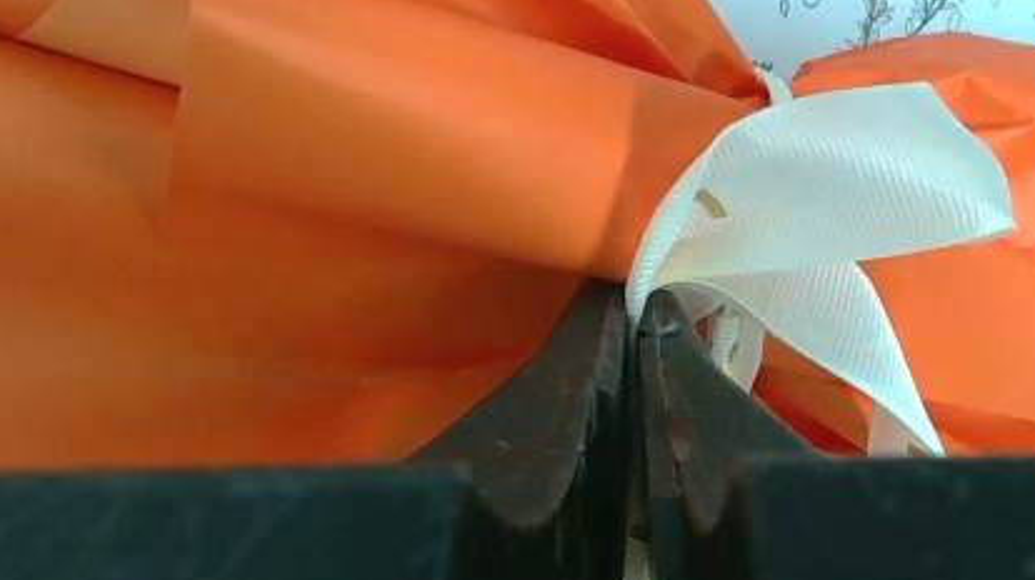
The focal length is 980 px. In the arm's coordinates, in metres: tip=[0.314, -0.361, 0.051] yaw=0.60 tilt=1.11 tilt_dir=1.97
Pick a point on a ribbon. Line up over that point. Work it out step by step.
Ribbon: at (833, 193)
Spot straight below the gripper: (631, 302)
Error right in the picture ≈ 0.012 m
Error up in the picture ≈ 0.011 m
Picture right, in the arm's axes = (cos(yaw), sin(yaw)) = (cos(0.60), sin(0.60)) = (0.825, 0.565)
Picture up, in the arm's axes = (-sin(yaw), cos(yaw)) = (-0.565, 0.825)
Move = error right × picture right + error up × picture up = 0.012 × (0.825, 0.565) + 0.011 × (-0.565, 0.825) = (0.004, 0.016) m
Target = tip + move = (0.314, -0.361) + (0.004, 0.016) = (0.318, -0.345) m
Length of the move = √(0.004² + 0.016²) = 0.016 m
Already lined up (within 0.02 m)? 0.016 < 0.02, so yes
